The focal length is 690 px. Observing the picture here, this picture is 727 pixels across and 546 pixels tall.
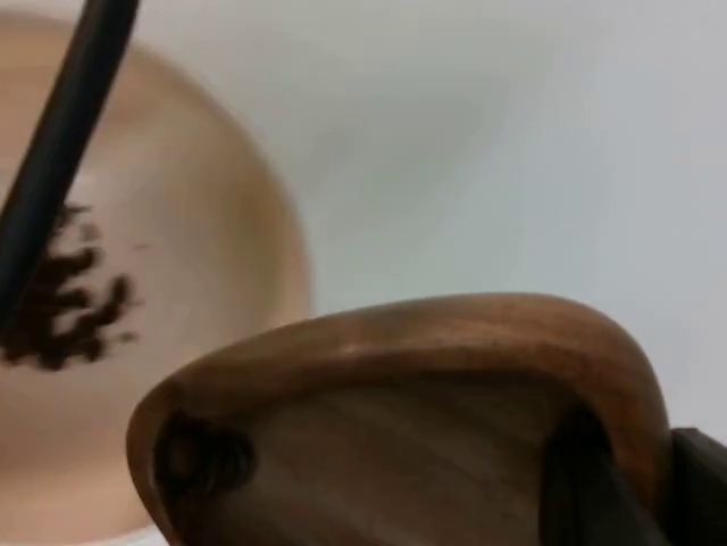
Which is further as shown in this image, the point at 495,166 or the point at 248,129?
the point at 495,166

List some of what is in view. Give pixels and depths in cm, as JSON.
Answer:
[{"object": "beige bowl", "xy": [193, 273], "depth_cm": 35.1}]

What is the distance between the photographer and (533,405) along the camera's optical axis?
0.371 feet

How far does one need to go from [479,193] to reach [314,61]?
118mm

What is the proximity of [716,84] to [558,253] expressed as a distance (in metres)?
0.157

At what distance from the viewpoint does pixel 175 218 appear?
0.347m

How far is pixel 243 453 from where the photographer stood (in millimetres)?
130

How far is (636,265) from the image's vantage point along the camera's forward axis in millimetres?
433

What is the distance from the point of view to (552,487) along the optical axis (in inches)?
4.37

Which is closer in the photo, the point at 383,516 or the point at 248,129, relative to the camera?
the point at 383,516

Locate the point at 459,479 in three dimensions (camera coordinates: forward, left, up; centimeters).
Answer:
(12.7, -1.8, -3.4)

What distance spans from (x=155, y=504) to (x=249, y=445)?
2.1cm

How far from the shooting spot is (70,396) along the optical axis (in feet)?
1.100

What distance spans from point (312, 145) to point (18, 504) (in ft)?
0.743

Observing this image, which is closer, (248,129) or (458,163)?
(248,129)

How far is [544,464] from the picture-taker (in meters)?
0.118

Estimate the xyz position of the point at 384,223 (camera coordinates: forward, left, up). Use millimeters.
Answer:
(381, -12, 38)

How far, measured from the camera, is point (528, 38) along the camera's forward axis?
40.2 centimetres
